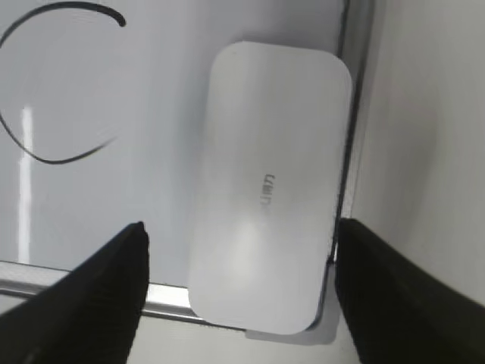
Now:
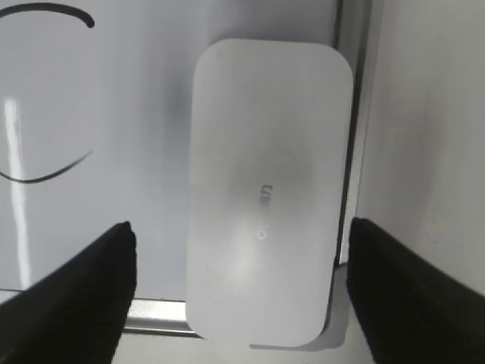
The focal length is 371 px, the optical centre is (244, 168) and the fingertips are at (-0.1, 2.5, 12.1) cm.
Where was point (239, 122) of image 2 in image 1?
[249, 117]
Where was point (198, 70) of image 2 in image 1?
[214, 68]
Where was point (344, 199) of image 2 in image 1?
[340, 198]
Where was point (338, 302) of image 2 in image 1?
[331, 299]
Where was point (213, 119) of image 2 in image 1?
[225, 112]
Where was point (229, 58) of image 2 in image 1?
[244, 59]
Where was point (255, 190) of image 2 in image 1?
[259, 180]
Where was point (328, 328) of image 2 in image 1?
[320, 323]
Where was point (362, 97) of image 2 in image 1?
[361, 103]
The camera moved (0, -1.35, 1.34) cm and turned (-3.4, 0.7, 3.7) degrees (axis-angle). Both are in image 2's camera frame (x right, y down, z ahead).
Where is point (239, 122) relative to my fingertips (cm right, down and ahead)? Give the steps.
Match in image 1: (249, 117)
Lens distortion: small
Without the rotation = (249, 117) rotated by (3.4, -0.7, -3.7) degrees = (240, 94)
Disparity in y = 94 - 122 = -28 px
Pixels from centre = 94 - 168 = -74 px
Depth = (focal length * move down - pixels from centre * move ahead) / disparity = (371 * (-1.35) - (-74) * 1.34) / (-28) = (-500.85 - (-99.16)) / (-28) = -401.69 / (-28) = 14.3 cm
Right of the camera = (x - centre x) * depth / focal length = (239 - 244) * 14.3 / 371 = -0.2 cm
Down from the camera = (y - centre y) * depth / focal length = (122 - 168) * 14.3 / 371 = -1.8 cm
From the fingertips = (right, down, depth) - fingertips = (-0.2, -1.8, 14.3) - (-0.1, 2.5, 12.1) = (-0.1, -4.3, 2.2) cm
Between the fingers? no
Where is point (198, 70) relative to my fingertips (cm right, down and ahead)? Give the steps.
Match in image 1: (214, 68)
Lens distortion: small
Without the rotation = (214, 68) rotated by (3.4, -0.7, -3.7) degrees = (202, 46)
Disparity in y = 46 - 70 = -24 px
Pixels from centre = 46 - 168 = -122 px
Depth = (focal length * move down - pixels from centre * move ahead) / disparity = (371 * (-1.35) - (-122) * 1.34) / (-24) = (-500.85 - (-163.48)) / (-24) = -337.37 / (-24) = 14.1 cm
Right of the camera = (x - centre x) * depth / focal length = (198 - 244) * 14.1 / 371 = -1.7 cm
Down from the camera = (y - centre y) * depth / focal length = (70 - 168) * 14.1 / 371 = -3.7 cm
From the fingertips = (right, down, depth) - fingertips = (-1.7, -3.7, 14.1) - (-0.1, 2.5, 12.1) = (-1.6, -6.2, 2.0) cm
Between the fingers? no
